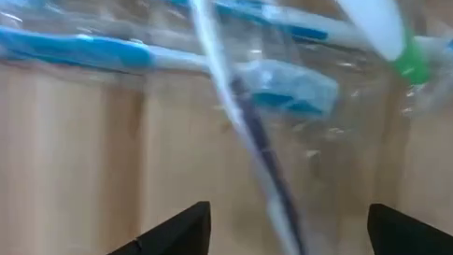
State the up/down offset of the blue-and-white toothbrush seen at 290,88 from the gripper's pointing line in the tool frame.
Answer:
Estimate: 1.8 inches up.
Along the line the hand is pointing, how far ahead of the fingertips does the blue-and-white toothbrush seen at 290,88 lie?
Answer:
Around 0.5 inches to go.
